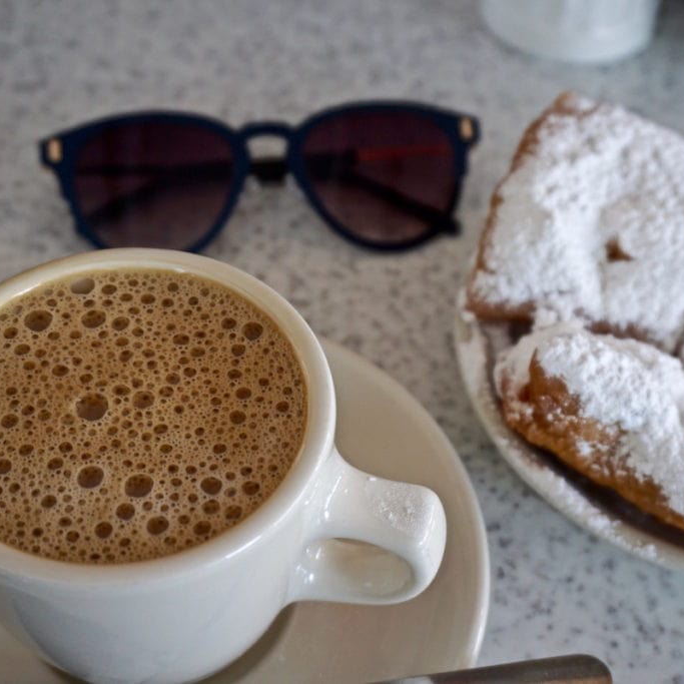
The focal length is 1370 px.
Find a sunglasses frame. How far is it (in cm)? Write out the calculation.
Position in the image: (293, 159)
Endpoints: (41, 159), (466, 159)
Span in pixels = 466 - 41 = 425 px
True span ~ 13.8 cm
Distance = focal length * true span / span in pixels = 1370 * 13.8 / 425 = 44.5 cm
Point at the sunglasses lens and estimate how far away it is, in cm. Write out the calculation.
Position in the image: (153, 182)
Endpoints: (76, 193), (231, 172)
Span in pixels = sqrt((231 - 76)**2 + (193 - 172)**2) = 156 px
True span ~ 5.1 cm
Distance = focal length * true span / span in pixels = 1370 * 5.1 / 156 = 44.8 cm
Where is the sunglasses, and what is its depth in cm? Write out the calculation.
Position in the image: (214, 163)
Endpoints: (57, 178), (464, 166)
Span in pixels = sqrt((464 - 57)**2 + (178 - 166)**2) = 407 px
True span ~ 13.3 cm
Distance = focal length * true span / span in pixels = 1370 * 13.3 / 407 = 44.8 cm
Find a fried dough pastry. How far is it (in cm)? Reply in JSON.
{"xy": [677, 439], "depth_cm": 35.1}
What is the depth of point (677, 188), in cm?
40.4
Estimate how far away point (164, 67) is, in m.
0.496
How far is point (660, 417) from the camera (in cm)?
35.2
